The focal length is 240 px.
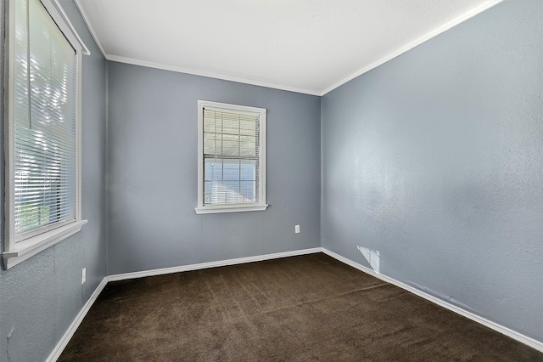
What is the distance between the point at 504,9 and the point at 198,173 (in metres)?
3.21

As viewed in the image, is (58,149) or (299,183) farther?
(299,183)

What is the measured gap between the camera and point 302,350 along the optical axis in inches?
65.6

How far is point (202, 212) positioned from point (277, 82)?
6.88ft

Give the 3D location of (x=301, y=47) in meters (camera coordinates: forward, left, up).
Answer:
(2.61, -0.32, 1.43)

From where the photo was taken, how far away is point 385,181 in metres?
2.79

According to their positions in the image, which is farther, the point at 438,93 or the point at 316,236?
the point at 316,236

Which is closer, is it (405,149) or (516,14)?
(516,14)

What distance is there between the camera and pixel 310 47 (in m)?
2.61

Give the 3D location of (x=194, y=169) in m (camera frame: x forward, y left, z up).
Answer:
(3.13, 0.98, 0.15)

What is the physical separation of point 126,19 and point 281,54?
1.51 metres

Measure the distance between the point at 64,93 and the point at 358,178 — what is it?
9.98 ft

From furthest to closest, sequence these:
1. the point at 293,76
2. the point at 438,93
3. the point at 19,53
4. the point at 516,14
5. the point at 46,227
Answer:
the point at 293,76
the point at 438,93
the point at 516,14
the point at 46,227
the point at 19,53

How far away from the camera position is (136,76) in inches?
113

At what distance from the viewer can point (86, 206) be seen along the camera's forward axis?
2.14m

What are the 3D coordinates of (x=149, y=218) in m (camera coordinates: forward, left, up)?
(2.93, 1.46, -0.45)

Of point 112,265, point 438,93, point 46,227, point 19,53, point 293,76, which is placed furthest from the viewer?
point 293,76

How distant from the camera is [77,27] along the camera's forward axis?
197 centimetres

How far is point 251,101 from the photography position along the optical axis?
3457 millimetres

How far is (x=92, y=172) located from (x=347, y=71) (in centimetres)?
314

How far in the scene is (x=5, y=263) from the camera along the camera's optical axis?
3.58ft

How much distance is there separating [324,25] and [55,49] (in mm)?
2080

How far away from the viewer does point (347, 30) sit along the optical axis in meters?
2.30
